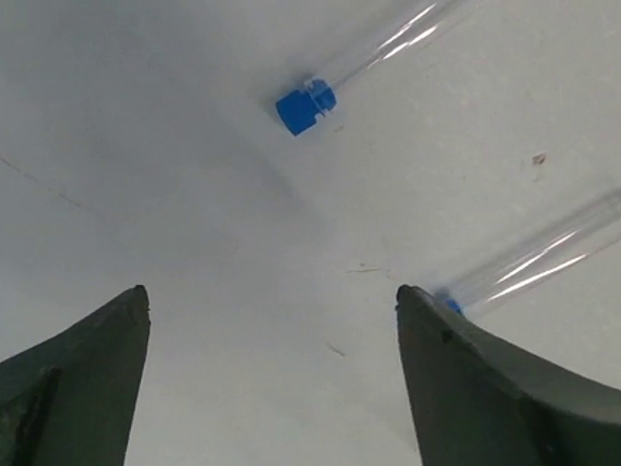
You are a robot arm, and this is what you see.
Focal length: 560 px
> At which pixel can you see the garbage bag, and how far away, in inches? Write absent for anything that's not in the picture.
absent
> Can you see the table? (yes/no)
Yes.
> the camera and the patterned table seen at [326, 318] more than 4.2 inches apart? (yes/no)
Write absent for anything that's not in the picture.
absent
